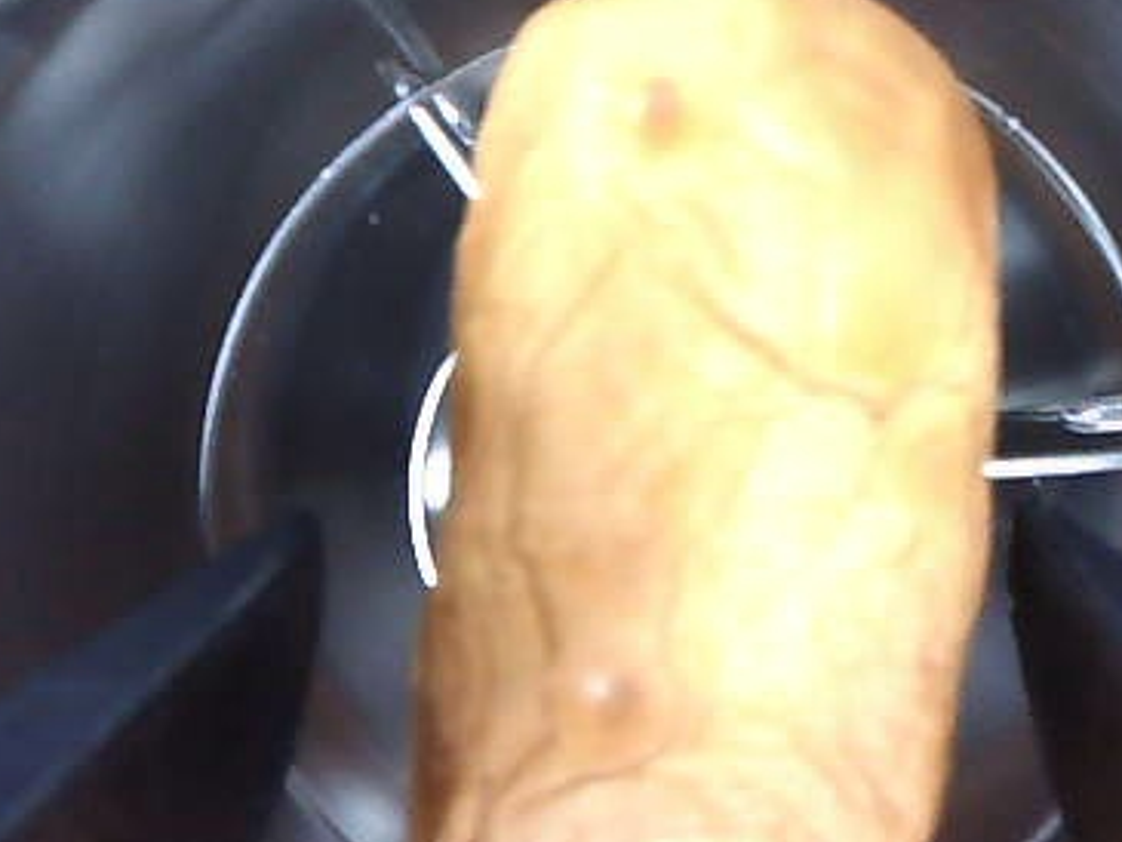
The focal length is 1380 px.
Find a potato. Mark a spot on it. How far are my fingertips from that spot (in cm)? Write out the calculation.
Where the fingertips would meet: at (675, 552), depth ≈ 12.3 cm
Potato: at (705, 606), depth ≈ 10.4 cm
Ahead = object depth - fingertip depth = 10.4 - 12.3 = -1.9 cm
Right of the fingertips ≈ 0.2 cm
Down from the fingertips ≈ 0.0 cm
Total distance = √(ahead² + right² + down²) = √((-1.9)² + 0.2² + 0.0²) = 1.9 cm
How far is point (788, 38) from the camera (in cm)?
11.0
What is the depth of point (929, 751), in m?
0.108
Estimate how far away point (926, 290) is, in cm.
10.9
